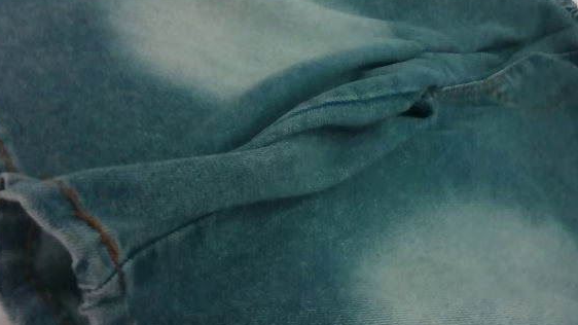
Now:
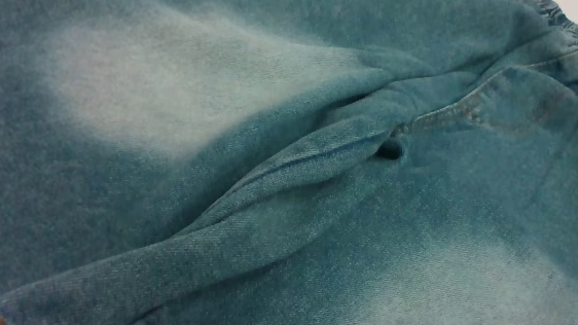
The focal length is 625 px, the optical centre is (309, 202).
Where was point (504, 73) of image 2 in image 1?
[529, 58]
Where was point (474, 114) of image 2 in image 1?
[499, 93]
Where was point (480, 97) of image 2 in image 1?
[505, 78]
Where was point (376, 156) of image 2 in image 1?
[407, 114]
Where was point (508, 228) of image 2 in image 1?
[525, 194]
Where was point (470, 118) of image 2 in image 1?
[495, 96]
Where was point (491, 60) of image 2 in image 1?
[516, 46]
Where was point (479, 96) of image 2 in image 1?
[504, 77]
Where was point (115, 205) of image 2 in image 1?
[169, 130]
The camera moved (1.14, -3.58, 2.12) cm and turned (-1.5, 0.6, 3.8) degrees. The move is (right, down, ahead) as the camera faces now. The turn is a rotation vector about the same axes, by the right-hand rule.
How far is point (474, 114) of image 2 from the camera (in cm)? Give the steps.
Match in image 1: (499, 93)
Lens distortion: small
Without the rotation = (499, 93) rotated by (1.5, -0.6, -3.8) degrees = (485, 64)
Shift in y = 64 - 114 = -50 px
Pixels from centre = 64 - 202 = -138 px
Depth = (focal length × move down - pixels from centre × move ahead) / shift = (625 × (-3.58) - (-138) × 2.12) / (-50) = (-2237.5 - (-292.56)) / (-50) = -1944.94 / (-50) = 38.9 cm
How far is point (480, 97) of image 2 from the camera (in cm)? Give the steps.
Match in image 1: (505, 78)
Lens distortion: small
Without the rotation = (505, 78) rotated by (1.5, -0.6, -3.8) degrees = (490, 49)
Shift in y = 49 - 97 = -48 px
Pixels from centre = 49 - 202 = -153 px
Depth = (focal length × move down - pixels from centre × move ahead) / shift = (625 × (-3.58) - (-153) × 2.12) / (-48) = (-2237.5 - (-324.36)) / (-48) = -1913.14 / (-48) = 39.9 cm
